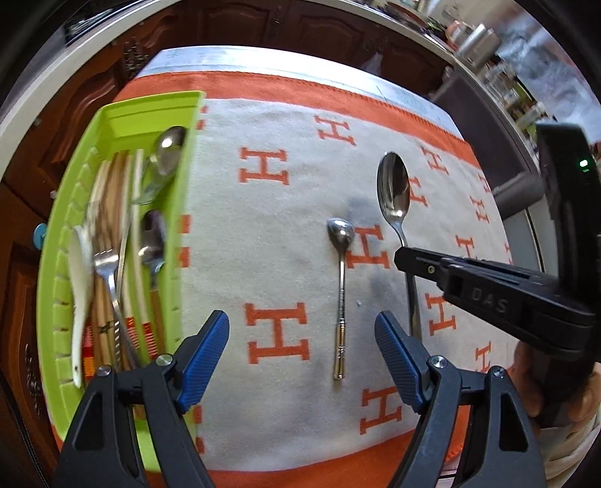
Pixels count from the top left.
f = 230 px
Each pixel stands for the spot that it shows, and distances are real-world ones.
Pixel (298, 130) and pixel (292, 283) sit about 171mm from each other.
The distance from pixel (306, 95) to pixel (291, 247) is 225mm.
Between pixel (269, 93) and pixel (292, 283), the one more in the foreground is pixel (292, 283).
Going straight from pixel (323, 300) to pixel (455, 261) covers 105mm.
Depth comparison of pixel (298, 130) and pixel (291, 247): the farther is pixel (298, 130).
The estimated depth of pixel (306, 95) from the camera is 262mm.
In camera coordinates, pixel (455, 261) has a depth of 117mm.
